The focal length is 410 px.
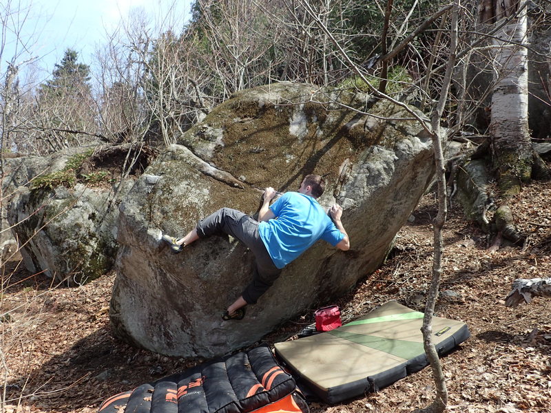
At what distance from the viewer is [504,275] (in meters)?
4.78

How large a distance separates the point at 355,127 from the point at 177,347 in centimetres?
321

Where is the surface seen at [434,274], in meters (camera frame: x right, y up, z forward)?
(1.06, -0.45, 2.74)

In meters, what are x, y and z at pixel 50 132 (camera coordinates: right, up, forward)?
(-6.53, 2.15, 11.99)

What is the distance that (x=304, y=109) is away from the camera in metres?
4.91

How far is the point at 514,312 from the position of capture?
3996 millimetres

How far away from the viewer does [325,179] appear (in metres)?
4.57

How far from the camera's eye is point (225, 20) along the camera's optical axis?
10133 millimetres

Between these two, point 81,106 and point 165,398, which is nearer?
point 165,398

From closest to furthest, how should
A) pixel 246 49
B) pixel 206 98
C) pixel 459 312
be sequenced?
pixel 459 312
pixel 246 49
pixel 206 98

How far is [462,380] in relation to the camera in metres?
3.21

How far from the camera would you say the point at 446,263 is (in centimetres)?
543

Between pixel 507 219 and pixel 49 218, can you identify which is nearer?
pixel 507 219

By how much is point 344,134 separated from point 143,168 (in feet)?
16.6

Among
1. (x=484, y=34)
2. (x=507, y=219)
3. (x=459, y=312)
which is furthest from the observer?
(x=507, y=219)

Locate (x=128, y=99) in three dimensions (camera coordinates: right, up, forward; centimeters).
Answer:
(-308, 224, 864)

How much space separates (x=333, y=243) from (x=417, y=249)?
2158mm

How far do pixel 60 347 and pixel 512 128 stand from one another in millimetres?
7106

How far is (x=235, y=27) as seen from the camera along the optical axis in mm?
9359

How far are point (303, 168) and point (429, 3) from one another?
7.53 metres

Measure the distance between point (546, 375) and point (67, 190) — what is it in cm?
776

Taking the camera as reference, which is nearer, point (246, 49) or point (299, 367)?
point (299, 367)

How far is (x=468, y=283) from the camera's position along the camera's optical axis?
15.8 feet
